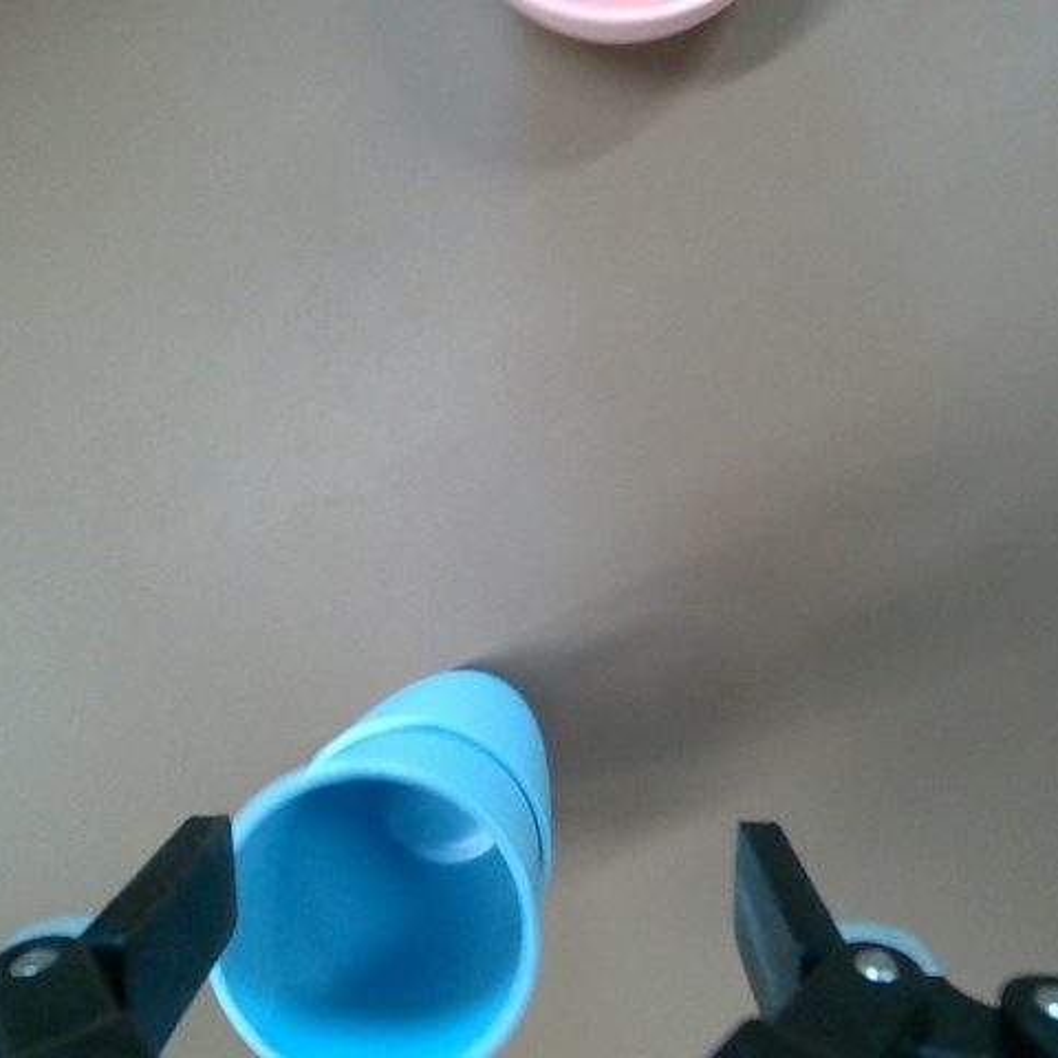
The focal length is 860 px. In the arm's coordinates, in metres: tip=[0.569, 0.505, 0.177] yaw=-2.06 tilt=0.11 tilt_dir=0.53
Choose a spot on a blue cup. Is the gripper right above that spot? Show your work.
Blue cup: at (395, 858)
Spot straight below the gripper: (561, 653)
Gap right in the image ≈ -0.054 m
Gap up in the image ≈ -0.062 m
Image right, in the arm's axes = (cos(yaw), sin(yaw)) = (cos(-2.06), sin(-2.06)) = (-0.470, -0.883)
Image up, in the arm's axes = (-sin(yaw), cos(yaw)) = (0.883, -0.470)
Move = gap right × image right + gap up × image up = -0.054 × (-0.470, -0.883) + (-0.062) × (0.883, -0.470) = (-0.029, 0.077) m
New position = tip + move = (0.569, 0.505) + (-0.029, 0.077) = (0.540, 0.582) m
Distance to move = √((-0.029)² + 0.077²) = 0.082 m
Lined up (within 0.02 m)? 0.082 ≥ 0.02, so no
